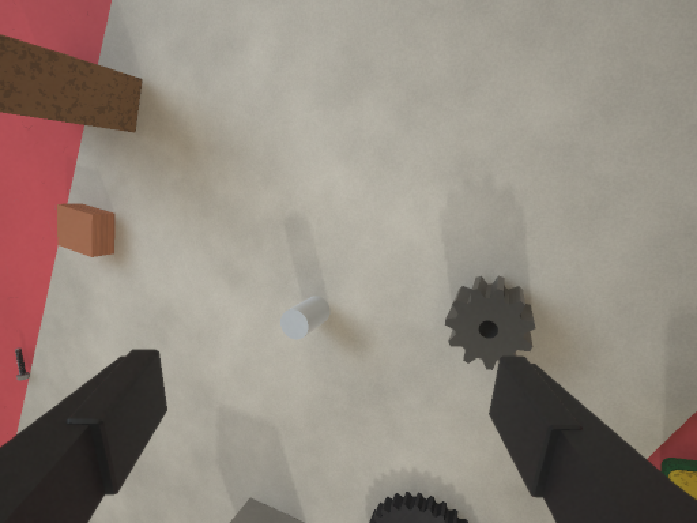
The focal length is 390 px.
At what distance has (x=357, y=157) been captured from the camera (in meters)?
0.169

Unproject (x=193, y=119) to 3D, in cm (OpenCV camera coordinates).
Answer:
(-7.9, -7.3, 19.7)

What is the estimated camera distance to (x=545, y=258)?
148mm

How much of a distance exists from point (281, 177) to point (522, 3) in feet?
0.383

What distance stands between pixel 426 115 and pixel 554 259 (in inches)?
2.95

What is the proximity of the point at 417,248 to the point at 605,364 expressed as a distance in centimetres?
8.3

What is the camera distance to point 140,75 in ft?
0.674

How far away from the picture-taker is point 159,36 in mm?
196

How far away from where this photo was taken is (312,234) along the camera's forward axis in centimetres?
18.3

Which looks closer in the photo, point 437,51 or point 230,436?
point 437,51

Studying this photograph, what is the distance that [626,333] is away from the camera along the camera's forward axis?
142mm

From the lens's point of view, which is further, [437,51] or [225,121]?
[225,121]

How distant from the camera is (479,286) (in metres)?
0.143

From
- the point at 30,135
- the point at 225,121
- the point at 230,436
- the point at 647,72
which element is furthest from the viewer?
the point at 30,135

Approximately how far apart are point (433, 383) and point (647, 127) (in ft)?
0.411

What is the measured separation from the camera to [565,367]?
0.152m

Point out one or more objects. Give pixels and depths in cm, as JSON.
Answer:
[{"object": "box", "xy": [66, 87], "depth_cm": 17.4}, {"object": "bolt", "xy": [22, 365], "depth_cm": 28.8}, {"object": "block", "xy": [86, 229], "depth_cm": 22.1}, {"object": "gear", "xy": [490, 309], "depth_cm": 13.7}, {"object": "cap", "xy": [305, 318], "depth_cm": 16.6}]

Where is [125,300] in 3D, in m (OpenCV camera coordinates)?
(-0.138, 0.024, 0.239)
